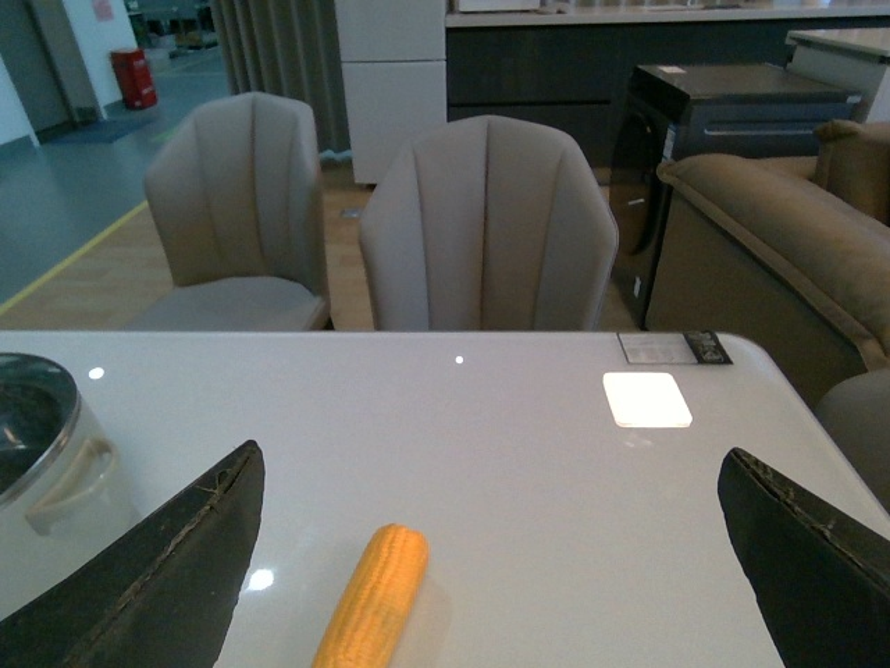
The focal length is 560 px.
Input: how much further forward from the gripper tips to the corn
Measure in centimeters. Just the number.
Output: 16.1
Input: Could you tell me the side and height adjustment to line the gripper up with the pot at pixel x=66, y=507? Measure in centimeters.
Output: 26.1 left, then 20.9 down
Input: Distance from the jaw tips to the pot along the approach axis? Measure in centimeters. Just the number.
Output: 18.4
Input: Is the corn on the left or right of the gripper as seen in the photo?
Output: left
